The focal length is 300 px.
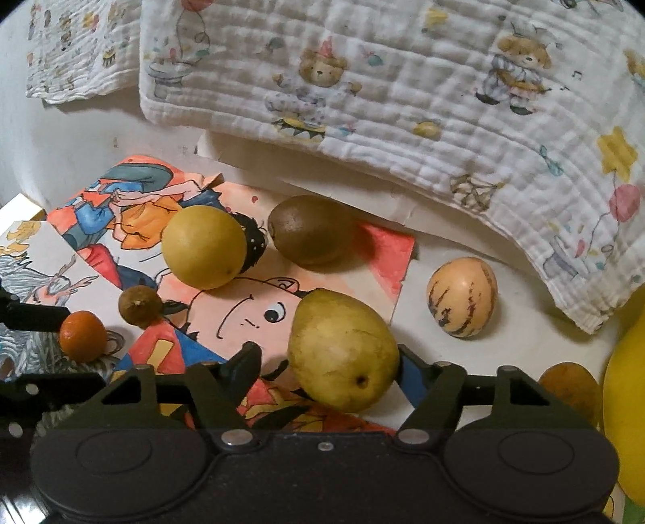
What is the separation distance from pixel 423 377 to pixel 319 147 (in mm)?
159

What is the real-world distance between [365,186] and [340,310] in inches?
4.61

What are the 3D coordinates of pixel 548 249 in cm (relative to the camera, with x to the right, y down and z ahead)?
(14.6, -1.9, 15.8)

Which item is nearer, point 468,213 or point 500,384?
point 500,384

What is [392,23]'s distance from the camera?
0.128 metres

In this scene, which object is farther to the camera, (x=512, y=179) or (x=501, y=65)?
(x=512, y=179)

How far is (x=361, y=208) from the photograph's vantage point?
23.1 centimetres

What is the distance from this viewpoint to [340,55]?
150 mm

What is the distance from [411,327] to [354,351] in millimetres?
92

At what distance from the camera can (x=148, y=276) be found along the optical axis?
0.202 m

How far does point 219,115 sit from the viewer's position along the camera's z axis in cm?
17.6

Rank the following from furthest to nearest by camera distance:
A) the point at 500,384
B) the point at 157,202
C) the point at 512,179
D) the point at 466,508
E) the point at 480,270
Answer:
the point at 157,202 > the point at 480,270 > the point at 512,179 > the point at 500,384 > the point at 466,508

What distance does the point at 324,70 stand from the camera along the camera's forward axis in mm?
160

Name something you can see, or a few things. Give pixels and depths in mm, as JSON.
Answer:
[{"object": "brown fruit", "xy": [573, 389], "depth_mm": 125}, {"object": "orange", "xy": [83, 337], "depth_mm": 134}, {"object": "pear", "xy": [343, 349], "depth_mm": 127}]

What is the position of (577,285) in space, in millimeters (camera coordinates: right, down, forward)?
(168, 5, 149)

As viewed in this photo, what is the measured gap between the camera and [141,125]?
0.920ft

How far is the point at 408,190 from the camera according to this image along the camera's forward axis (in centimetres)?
20.7

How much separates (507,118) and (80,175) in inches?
24.85
